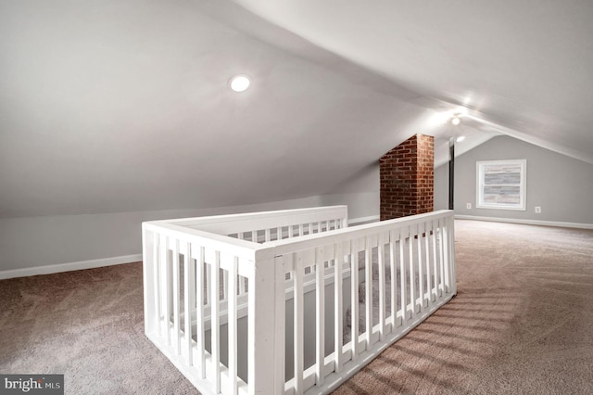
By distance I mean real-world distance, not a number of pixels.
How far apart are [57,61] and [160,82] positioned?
61cm

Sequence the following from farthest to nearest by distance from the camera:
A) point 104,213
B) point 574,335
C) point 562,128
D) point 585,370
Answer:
point 104,213
point 562,128
point 574,335
point 585,370

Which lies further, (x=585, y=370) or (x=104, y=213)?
(x=104, y=213)

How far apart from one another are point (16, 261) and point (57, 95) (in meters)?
2.13

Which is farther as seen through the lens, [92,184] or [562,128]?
[92,184]

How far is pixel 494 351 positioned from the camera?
179 centimetres

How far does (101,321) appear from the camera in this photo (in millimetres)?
2299

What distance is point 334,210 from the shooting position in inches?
119

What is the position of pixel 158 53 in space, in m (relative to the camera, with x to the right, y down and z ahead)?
(-0.91, -0.95, 2.18)

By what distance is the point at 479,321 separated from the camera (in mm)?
2205

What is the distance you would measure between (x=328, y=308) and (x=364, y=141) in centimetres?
247

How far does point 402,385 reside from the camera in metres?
1.52

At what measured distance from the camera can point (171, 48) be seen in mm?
2191

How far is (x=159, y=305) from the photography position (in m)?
2.02

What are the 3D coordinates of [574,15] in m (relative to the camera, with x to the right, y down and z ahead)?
(0.75, -0.50, 0.90)

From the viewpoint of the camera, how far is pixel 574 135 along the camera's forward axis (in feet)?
9.47

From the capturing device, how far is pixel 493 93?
2145mm

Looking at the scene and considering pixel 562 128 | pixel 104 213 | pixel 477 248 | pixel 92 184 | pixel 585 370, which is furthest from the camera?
pixel 477 248

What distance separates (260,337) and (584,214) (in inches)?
291

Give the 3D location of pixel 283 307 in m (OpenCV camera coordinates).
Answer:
(-0.05, 0.45, 1.34)

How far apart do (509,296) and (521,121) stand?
170 cm

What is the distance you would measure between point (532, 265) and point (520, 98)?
2.38 m

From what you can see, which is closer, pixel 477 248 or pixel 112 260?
pixel 112 260
